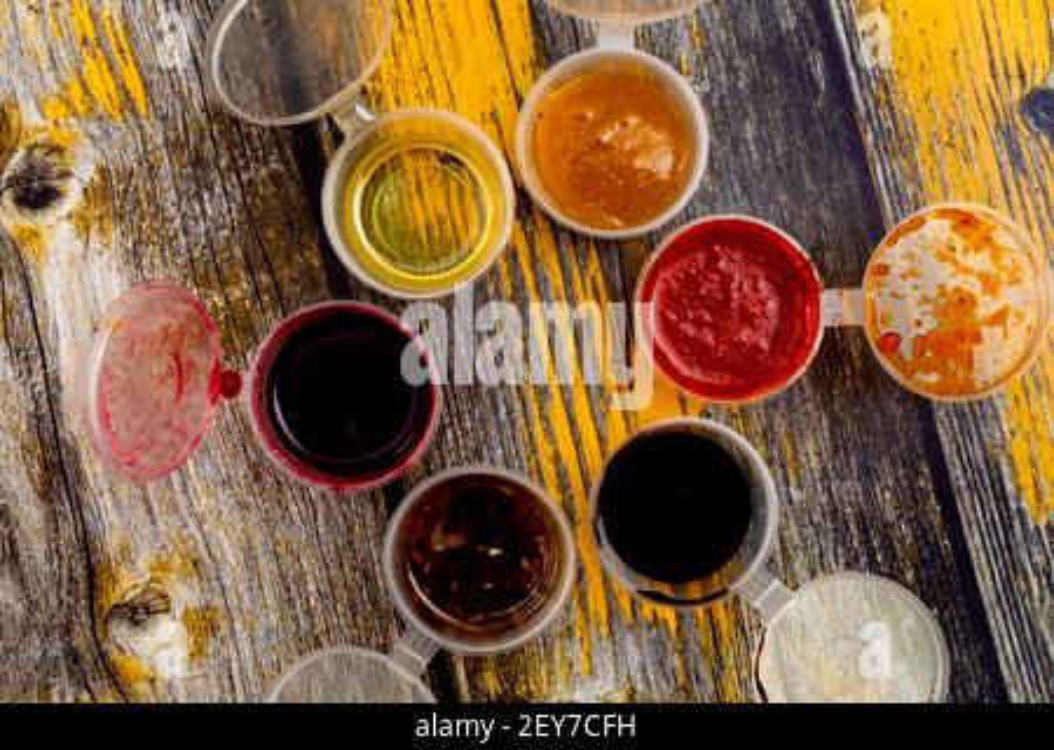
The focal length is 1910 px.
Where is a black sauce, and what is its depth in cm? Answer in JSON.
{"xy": [347, 397], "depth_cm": 58.2}
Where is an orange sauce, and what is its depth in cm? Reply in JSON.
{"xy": [612, 151], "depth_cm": 58.4}
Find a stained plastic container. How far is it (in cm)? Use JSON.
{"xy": [811, 617], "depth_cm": 58.4}
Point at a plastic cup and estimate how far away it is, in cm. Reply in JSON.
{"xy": [188, 385], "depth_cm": 58.2}
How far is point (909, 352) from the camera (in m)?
0.587
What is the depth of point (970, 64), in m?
0.596
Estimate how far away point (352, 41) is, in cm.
58.8
